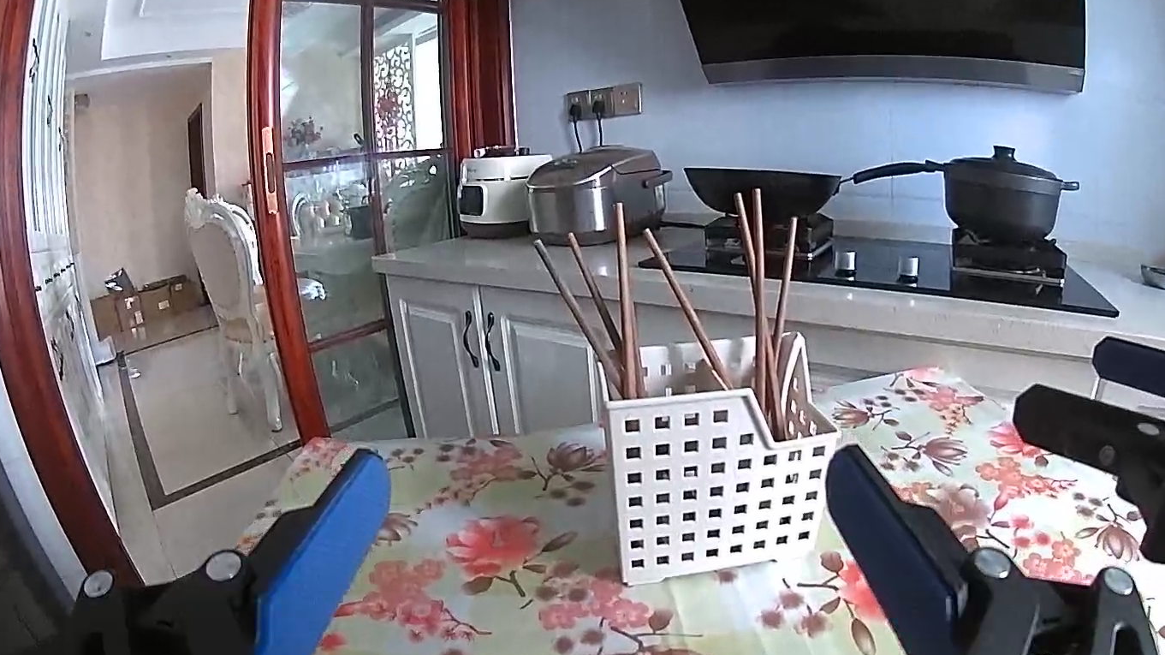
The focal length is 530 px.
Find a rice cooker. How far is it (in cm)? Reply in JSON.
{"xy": [594, 194], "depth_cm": 114.5}
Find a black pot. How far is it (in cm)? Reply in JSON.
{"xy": [1008, 194], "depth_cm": 64.6}
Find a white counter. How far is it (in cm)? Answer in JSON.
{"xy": [867, 308], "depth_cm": 63.4}
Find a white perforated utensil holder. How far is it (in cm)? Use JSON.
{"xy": [716, 491], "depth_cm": 31.3}
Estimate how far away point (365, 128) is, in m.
1.39
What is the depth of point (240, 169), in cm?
397.1
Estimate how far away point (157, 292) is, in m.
3.90
